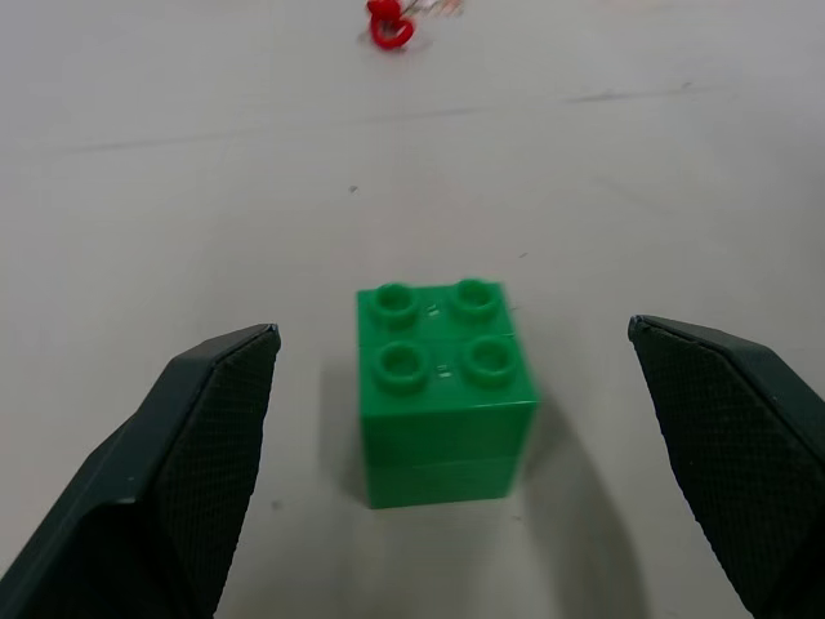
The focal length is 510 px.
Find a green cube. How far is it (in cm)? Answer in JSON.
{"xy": [444, 388], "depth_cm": 9.5}
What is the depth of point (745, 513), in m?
0.067
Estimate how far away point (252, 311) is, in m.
0.149
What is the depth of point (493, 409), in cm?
9.3
